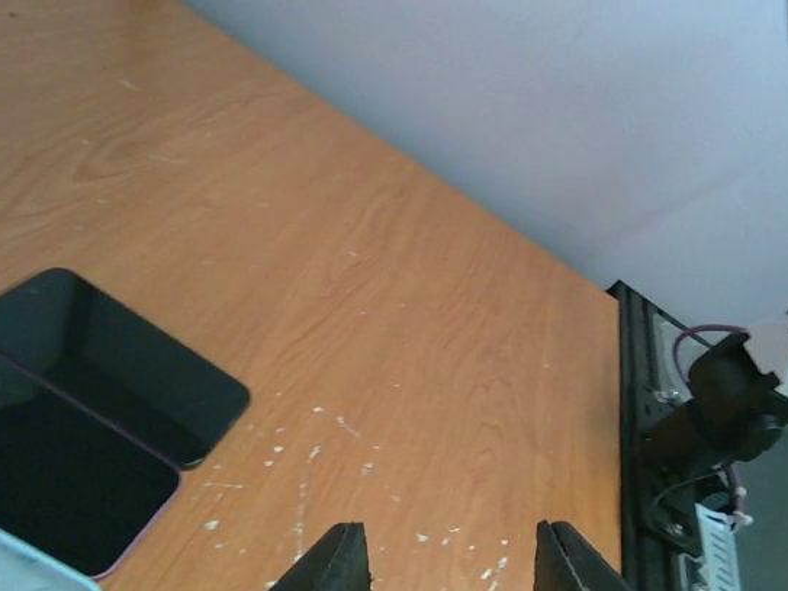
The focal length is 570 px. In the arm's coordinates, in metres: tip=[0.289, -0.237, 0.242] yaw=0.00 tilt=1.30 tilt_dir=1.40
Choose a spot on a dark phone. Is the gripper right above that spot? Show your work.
Dark phone: pixel (73, 334)
Where the gripper would land: below the picture
Gap right in the picture ≈ -0.130 m
Gap up in the picture ≈ 0.200 m
Picture right, in the arm's axes = (cos(yaw), sin(yaw)) = (cos(0.00), sin(0.00)) = (1.000, 0.000)
Picture up, in the arm's axes = (-sin(yaw), cos(yaw)) = (0.000, 1.000)
Move = gap right × picture right + gap up × picture up = -0.130 × (1.000, 0.000) + 0.200 × (0.000, 1.000) = (-0.130, 0.200) m
Goal = tip + move = (0.289, -0.237) + (-0.130, 0.200) = (0.159, -0.037) m
Distance to move = √((-0.130)² + 0.200²) = 0.239 m
Lined up (within 0.02 m)? 0.239 ≥ 0.02, so no
